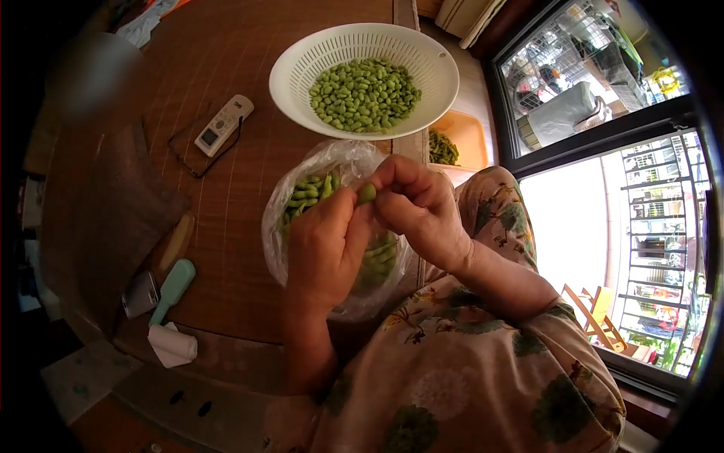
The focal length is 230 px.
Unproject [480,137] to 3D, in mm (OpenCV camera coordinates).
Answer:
(409, -376, 713)

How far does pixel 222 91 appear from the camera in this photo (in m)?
0.330

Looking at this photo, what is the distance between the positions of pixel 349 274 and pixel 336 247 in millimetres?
29

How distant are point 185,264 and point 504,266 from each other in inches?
18.44

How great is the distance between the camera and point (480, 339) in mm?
213

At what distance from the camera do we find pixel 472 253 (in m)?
0.213

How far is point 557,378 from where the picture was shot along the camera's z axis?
5.17 inches

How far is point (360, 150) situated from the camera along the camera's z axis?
31.0 centimetres

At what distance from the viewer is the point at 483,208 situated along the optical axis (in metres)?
0.474

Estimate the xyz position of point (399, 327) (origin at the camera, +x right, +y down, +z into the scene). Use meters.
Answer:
(0.043, 0.124, 0.314)

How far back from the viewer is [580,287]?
124.1 cm

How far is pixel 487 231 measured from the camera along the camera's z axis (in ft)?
1.547

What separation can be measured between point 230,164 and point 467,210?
53.8cm

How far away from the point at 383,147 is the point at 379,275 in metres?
0.209

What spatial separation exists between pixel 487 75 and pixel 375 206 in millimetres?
1366

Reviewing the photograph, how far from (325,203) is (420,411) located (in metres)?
0.219

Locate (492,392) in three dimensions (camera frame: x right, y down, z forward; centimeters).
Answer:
(11.4, 14.1, 15.7)

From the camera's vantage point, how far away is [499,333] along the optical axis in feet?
0.699
